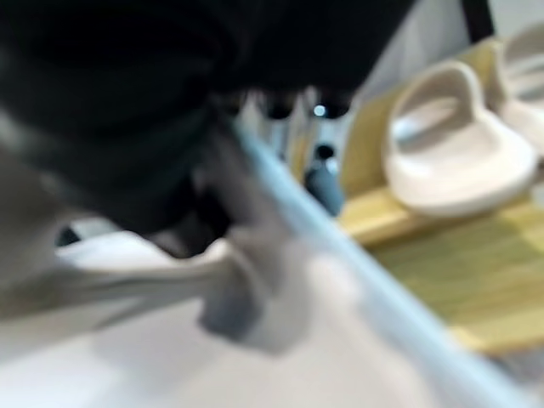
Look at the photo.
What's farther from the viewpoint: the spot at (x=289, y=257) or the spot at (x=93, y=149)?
the spot at (x=289, y=257)
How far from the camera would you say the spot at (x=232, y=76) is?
about 2.8 in
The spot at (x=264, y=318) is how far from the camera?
about 3.6 in
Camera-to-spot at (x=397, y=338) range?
about 2.6 in
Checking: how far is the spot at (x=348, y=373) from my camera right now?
about 2.8 in
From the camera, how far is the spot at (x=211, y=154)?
about 4.0 in
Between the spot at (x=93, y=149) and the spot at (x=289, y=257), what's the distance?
about 2.3 in
